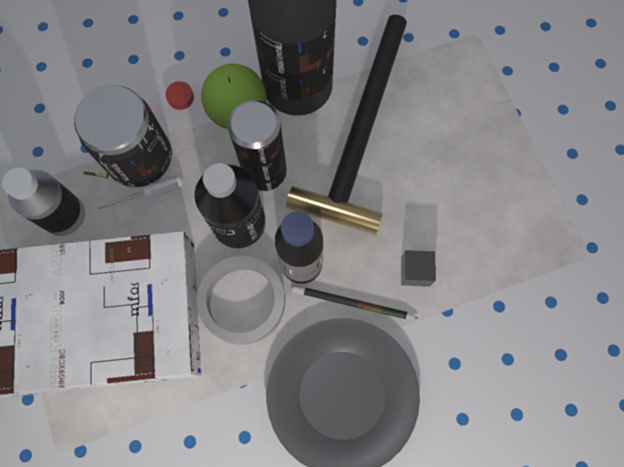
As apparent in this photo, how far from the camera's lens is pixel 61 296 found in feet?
2.047

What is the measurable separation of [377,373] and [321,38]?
360 mm

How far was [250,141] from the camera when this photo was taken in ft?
1.924

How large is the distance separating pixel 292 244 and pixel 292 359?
0.164m

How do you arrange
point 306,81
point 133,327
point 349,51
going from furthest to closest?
1. point 349,51
2. point 306,81
3. point 133,327

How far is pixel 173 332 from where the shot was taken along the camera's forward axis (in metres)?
0.613

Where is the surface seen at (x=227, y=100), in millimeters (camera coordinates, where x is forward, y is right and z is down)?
(674, -96, -151)

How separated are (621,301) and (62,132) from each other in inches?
27.38

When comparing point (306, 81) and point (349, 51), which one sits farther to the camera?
point (349, 51)

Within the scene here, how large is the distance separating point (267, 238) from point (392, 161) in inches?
7.02

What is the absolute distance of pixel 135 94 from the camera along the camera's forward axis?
2.065 ft

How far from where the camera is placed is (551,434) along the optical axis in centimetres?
63.7

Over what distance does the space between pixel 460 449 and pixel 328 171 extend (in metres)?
0.347

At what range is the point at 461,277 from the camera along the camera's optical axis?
0.684m

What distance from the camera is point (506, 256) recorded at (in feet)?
2.264

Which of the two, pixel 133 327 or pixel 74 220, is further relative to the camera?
pixel 74 220

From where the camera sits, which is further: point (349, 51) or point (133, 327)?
point (349, 51)

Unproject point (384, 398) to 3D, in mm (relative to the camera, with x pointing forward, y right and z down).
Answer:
(645, 79, 180)

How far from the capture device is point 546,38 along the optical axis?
767 mm

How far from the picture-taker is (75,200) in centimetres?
68.5

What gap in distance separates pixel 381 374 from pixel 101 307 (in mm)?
308

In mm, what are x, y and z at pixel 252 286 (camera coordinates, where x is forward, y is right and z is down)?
(684, -69, 61)

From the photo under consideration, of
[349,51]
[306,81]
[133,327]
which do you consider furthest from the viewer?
[349,51]
